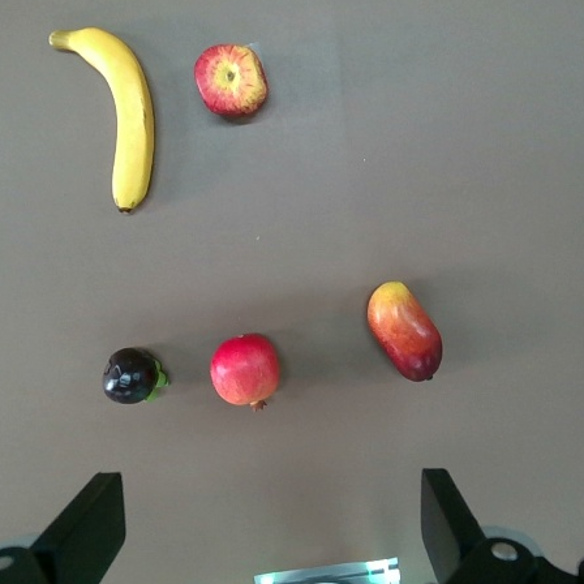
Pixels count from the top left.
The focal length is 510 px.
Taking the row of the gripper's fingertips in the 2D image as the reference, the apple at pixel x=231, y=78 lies above it.
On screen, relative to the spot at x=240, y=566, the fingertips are higher.
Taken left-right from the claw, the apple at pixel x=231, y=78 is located 64 millimetres to the left.
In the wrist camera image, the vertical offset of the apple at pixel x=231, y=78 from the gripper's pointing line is 238 millimetres up.
